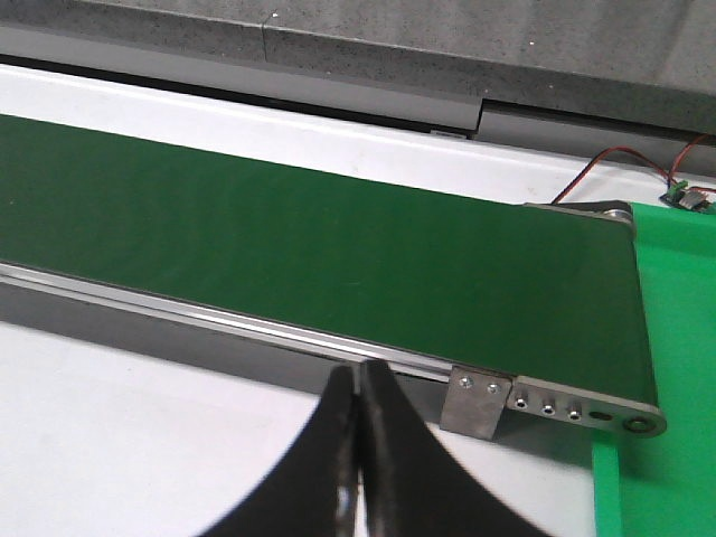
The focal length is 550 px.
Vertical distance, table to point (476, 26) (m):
0.094
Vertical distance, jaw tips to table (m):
0.225
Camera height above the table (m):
0.330
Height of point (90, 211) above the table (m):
0.071
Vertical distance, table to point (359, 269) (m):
0.069
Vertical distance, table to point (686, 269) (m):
0.000
